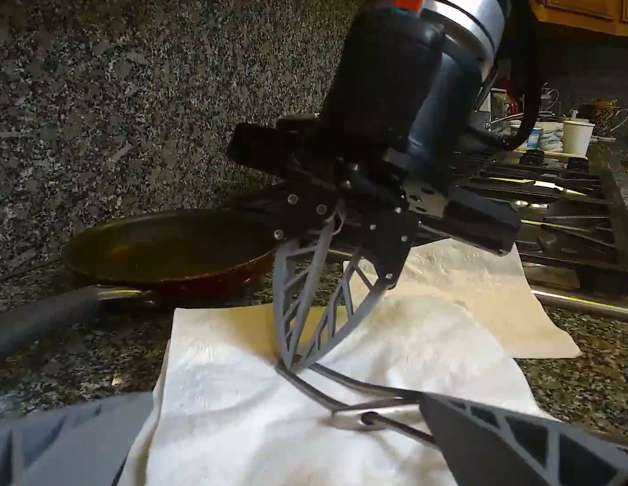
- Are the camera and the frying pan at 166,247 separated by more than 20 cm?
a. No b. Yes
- b. Yes
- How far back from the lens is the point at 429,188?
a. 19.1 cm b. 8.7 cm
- a. 19.1 cm
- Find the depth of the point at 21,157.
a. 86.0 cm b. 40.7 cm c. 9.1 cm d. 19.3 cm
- b. 40.7 cm
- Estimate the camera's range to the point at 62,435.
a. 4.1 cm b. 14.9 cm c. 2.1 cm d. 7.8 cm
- d. 7.8 cm
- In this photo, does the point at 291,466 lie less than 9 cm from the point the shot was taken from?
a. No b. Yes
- a. No
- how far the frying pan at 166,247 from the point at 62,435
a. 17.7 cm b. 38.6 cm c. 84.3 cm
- b. 38.6 cm
